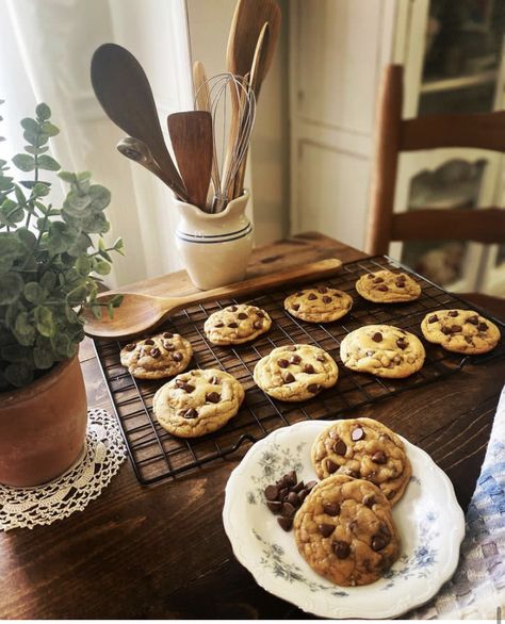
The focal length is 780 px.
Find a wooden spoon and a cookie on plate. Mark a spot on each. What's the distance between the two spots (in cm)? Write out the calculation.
Wooden spoon: at (163, 307), depth ~ 92.7 cm
Cookie on plate: at (346, 531), depth ~ 62.4 cm
Difference across the image ~ 25.7 cm
Depth difference = 92.7 - 62.4 = 30.3 cm
Distance = sqrt(difference across the image**2 + depth difference**2) = sqrt(25.7**2 + 30.3**2) = 39.7 cm
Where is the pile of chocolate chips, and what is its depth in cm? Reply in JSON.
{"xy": [287, 497], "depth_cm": 66.9}
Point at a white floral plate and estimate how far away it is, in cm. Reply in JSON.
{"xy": [289, 568], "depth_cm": 62.5}
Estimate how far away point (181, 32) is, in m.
1.205
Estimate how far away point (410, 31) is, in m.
1.330
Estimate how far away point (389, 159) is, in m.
1.098
